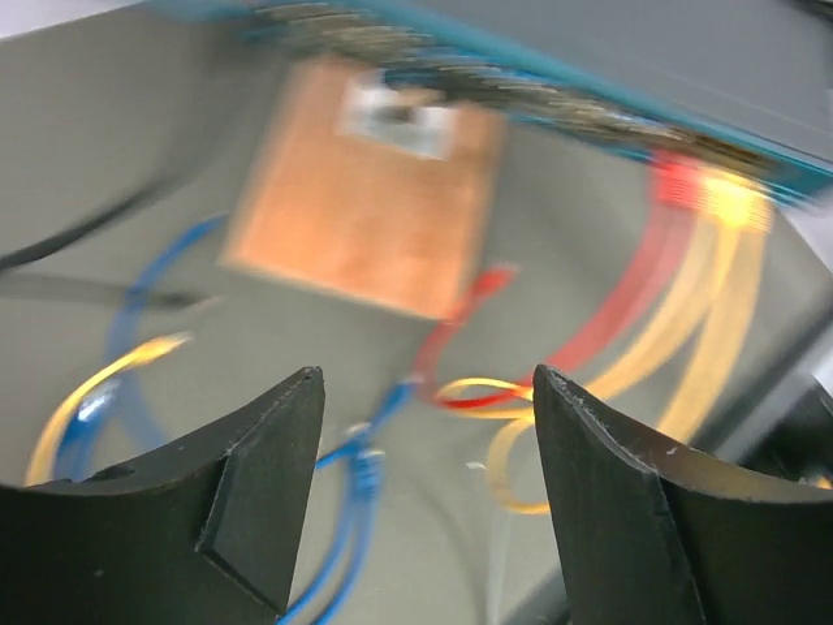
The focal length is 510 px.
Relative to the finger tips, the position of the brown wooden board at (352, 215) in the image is higher.
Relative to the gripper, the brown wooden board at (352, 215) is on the left.
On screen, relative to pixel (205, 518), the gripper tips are higher.
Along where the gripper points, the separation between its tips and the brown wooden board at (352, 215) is 31.6 centimetres.
